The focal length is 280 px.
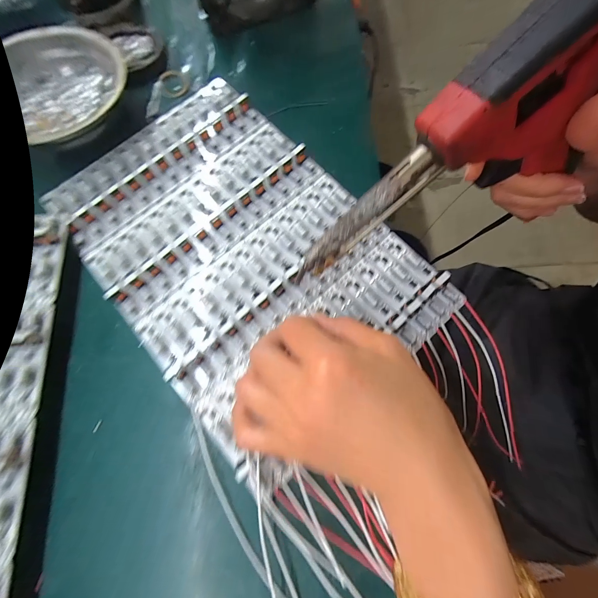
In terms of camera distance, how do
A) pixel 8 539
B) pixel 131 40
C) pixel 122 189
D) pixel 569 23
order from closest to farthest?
pixel 569 23, pixel 8 539, pixel 122 189, pixel 131 40

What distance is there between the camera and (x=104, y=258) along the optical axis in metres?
0.224

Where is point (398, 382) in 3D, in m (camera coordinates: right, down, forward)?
(0.045, 0.038, 0.127)

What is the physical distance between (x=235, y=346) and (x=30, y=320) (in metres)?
0.144

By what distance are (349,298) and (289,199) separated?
3.83 inches

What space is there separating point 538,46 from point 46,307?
12.11 inches

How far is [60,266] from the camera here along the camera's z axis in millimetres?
213

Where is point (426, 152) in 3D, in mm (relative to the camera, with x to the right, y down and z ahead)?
(63, -72, 138)

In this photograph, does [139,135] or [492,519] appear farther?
[139,135]

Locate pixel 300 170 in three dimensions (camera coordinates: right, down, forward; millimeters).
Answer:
(1, -108, 235)

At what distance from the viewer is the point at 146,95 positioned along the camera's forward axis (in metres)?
0.280

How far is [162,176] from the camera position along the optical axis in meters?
0.240

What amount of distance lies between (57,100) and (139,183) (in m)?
0.134

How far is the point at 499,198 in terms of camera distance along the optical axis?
20.0cm

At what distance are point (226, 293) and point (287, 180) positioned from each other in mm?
107

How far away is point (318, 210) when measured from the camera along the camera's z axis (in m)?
0.224

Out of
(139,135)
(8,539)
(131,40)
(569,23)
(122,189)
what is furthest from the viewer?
(131,40)

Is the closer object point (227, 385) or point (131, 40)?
point (227, 385)

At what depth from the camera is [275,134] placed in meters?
0.244

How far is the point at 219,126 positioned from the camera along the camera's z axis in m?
0.249

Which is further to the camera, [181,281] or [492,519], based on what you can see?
[181,281]

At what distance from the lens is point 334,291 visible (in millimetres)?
209

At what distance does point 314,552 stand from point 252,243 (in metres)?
0.206
